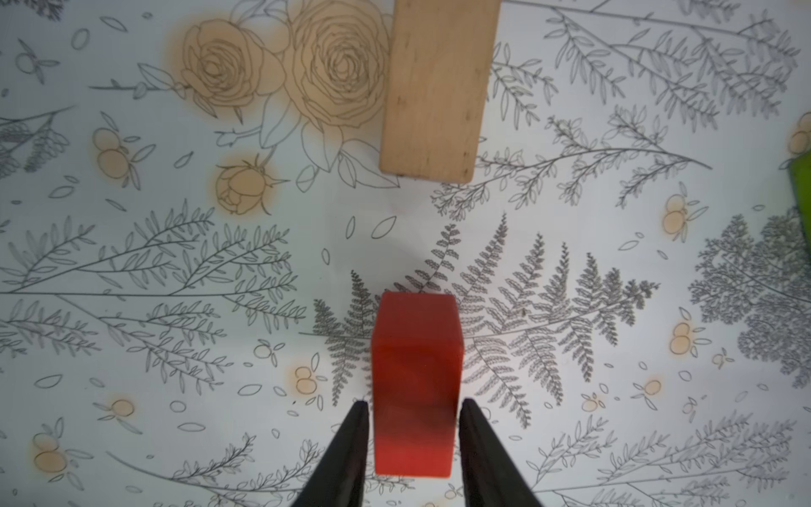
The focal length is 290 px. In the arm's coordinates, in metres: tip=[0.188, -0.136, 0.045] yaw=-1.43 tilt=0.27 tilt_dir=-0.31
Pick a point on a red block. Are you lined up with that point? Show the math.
Red block: at (418, 347)
Where the gripper would land: (410, 413)
Error right in the image ≈ 0.003 m
Error up in the image ≈ 0.026 m
Image right, in the arm's axes = (cos(yaw), sin(yaw)) = (cos(-1.43), sin(-1.43)) = (0.140, -0.990)
Image up, in the arm's axes = (-sin(yaw), cos(yaw)) = (0.990, 0.140)
Move = error right · image right + error up · image up = 0.003 · (0.140, -0.990) + 0.026 · (0.990, 0.140) = (0.026, 0.001) m
Target = tip + move = (0.188, -0.136) + (0.026, 0.001) = (0.214, -0.135) m
Length of the move = √(0.026² + 0.001²) = 0.026 m
Lined up (within 0.02 m)? 0.026 ≥ 0.02, so no
